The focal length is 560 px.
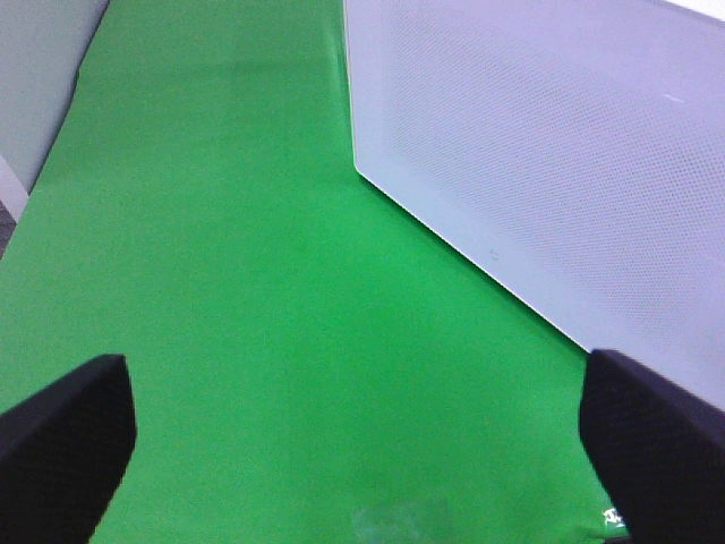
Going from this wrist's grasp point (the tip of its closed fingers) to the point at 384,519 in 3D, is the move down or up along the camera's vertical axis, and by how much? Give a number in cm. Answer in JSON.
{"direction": "down", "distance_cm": 13.5}

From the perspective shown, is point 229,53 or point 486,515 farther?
point 229,53

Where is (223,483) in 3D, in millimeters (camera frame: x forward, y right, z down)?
(367, -89, 154)

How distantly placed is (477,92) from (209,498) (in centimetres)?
30.9

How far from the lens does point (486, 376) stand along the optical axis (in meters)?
0.401

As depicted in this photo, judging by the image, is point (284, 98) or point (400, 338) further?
point (284, 98)

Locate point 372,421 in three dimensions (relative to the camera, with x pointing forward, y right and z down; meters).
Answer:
(0.386, 0.008, 0.120)

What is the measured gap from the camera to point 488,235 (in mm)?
421

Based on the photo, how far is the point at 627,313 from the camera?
1.143 feet

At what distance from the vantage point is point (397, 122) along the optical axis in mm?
440

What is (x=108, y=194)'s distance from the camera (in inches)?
21.63

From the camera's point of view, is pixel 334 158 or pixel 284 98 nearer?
pixel 334 158

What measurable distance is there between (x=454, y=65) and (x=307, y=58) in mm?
368

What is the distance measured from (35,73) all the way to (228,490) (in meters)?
0.487

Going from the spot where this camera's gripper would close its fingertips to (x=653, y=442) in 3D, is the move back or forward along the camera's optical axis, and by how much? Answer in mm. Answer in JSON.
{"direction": "back", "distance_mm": 25}

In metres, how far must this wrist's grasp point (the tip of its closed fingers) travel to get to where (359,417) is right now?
0.281

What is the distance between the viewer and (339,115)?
0.606 metres

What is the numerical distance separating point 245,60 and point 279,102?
0.102m

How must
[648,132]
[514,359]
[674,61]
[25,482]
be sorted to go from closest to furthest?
1. [25,482]
2. [674,61]
3. [648,132]
4. [514,359]

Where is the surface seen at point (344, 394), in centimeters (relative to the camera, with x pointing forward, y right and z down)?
(39.9, -1.1, 10.5)

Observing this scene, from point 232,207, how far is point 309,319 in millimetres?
149

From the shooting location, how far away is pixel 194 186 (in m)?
0.550

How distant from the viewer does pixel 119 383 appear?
114mm

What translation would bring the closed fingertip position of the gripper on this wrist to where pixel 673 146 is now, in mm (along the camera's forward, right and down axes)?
(147, 149, -79)

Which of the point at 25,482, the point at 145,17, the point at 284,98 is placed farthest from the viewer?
the point at 145,17

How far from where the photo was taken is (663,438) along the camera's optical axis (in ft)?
0.306

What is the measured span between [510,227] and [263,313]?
20.3 cm
